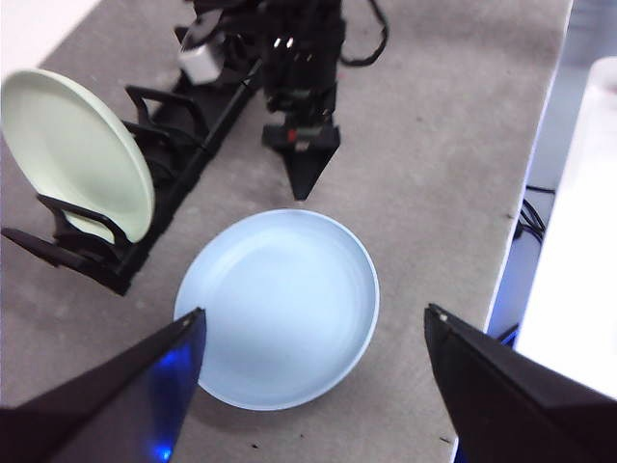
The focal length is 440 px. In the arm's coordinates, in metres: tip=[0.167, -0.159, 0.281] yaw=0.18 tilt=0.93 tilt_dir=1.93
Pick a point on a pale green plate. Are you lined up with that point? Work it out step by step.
Pale green plate: at (72, 145)
Where the gripper would land, going straight down: (394, 437)
Error right in the image ≈ -0.303 m
Error up in the image ≈ 0.280 m
Image right, in the arm's axes = (cos(yaw), sin(yaw)) = (cos(0.18), sin(0.18)) = (0.984, 0.179)
Image up, in the arm's axes = (-sin(yaw), cos(yaw)) = (-0.179, 0.984)
Move = error right × image right + error up × image up = -0.303 × (0.984, 0.179) + 0.280 × (-0.179, 0.984) = (-0.348, 0.221) m
Goal = tip + move = (0.167, -0.159) + (-0.348, 0.221) = (-0.181, 0.062) m
Length of the move = √((-0.348)² + 0.221²) = 0.412 m
Lined up (within 0.02 m)? 0.412 ≥ 0.02, so no
